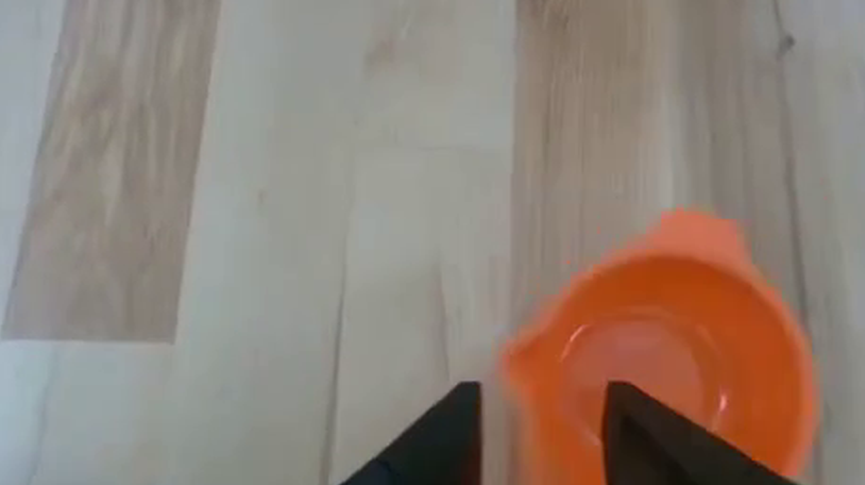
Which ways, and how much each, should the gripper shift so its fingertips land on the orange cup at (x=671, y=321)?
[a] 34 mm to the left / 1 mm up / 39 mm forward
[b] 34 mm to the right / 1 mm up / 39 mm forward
b
